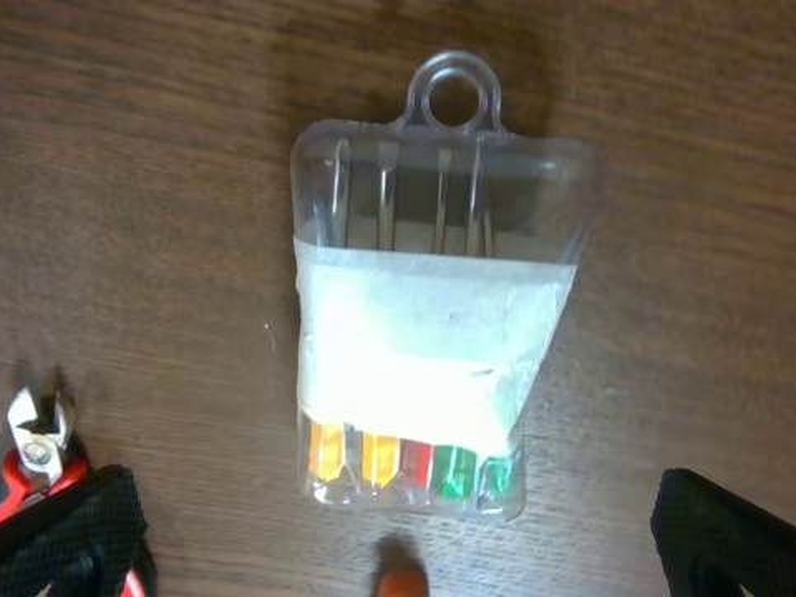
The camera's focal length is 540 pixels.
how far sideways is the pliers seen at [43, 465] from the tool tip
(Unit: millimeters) About 111 mm left, I think.
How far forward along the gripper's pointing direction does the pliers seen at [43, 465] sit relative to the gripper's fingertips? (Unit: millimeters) The pliers seen at [43, 465]: 60 mm.
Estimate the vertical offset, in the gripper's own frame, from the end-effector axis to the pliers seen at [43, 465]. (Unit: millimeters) Go 48 mm down.
